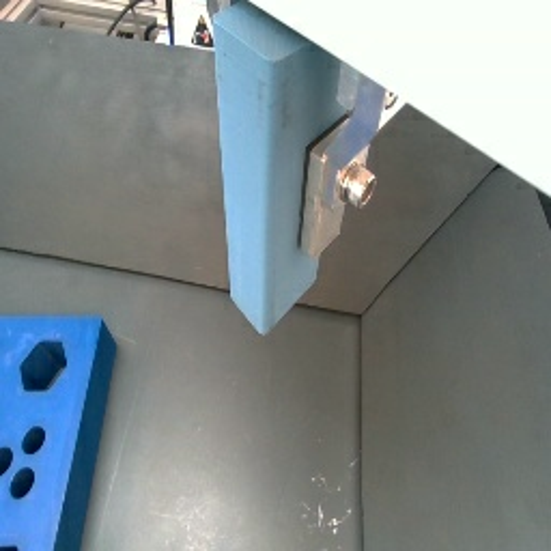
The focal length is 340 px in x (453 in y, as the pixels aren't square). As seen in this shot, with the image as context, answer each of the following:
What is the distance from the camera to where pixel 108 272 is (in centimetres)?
44.0

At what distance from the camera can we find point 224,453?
13.87 inches

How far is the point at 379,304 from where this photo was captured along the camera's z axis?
41.1cm

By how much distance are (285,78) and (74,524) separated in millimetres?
341

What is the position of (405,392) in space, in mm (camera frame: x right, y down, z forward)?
(140, 89, 344)

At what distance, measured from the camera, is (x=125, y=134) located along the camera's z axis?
40.0 centimetres

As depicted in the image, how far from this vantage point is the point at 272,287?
0.145 m

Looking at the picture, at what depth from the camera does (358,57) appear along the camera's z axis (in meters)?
0.079

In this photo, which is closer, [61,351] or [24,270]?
[61,351]

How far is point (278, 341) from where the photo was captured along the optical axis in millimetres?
412

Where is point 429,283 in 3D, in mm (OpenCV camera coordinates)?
(178, 4, 373)

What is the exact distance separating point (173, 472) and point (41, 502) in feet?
0.366

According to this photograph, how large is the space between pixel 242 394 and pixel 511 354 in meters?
0.262

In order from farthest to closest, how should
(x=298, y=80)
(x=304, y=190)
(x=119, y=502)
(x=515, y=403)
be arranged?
(x=119, y=502) > (x=515, y=403) > (x=304, y=190) > (x=298, y=80)

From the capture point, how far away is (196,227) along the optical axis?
1.364ft

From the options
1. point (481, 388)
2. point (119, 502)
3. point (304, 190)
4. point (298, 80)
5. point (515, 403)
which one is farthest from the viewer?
point (119, 502)

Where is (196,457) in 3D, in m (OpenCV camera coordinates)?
(-0.075, 0.140, 0.349)

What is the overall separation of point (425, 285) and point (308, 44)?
329 mm

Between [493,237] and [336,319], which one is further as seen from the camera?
[336,319]

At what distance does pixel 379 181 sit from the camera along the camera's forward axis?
1.253 ft

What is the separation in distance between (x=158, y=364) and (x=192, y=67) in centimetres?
25.9

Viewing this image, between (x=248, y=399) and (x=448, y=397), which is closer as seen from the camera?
(x=448, y=397)

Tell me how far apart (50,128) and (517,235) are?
52.1 cm
